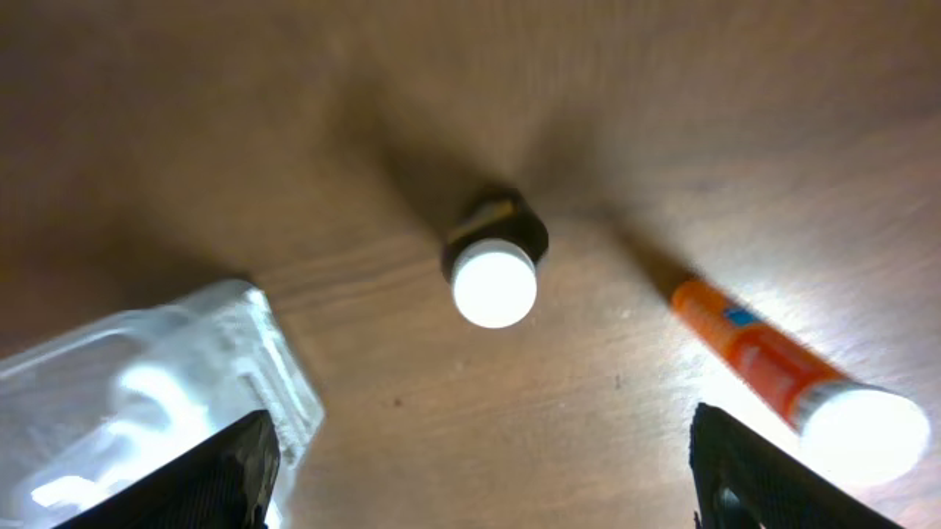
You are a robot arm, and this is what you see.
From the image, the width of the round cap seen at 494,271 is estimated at 1.2in.
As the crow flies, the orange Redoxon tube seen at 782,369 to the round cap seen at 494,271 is 4.6in.
